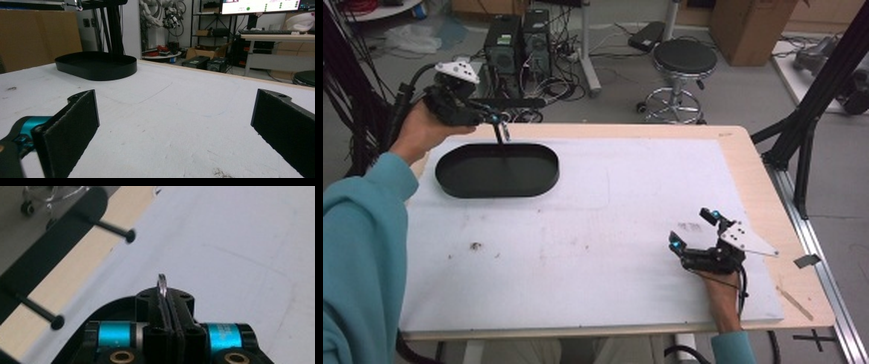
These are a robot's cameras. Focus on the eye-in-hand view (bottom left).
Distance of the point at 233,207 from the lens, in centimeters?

45.3cm

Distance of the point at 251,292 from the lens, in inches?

14.4in

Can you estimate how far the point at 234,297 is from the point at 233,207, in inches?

6.3in

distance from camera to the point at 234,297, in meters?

0.362m

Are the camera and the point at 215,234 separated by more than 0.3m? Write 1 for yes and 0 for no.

1

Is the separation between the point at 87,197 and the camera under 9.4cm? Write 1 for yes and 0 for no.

0

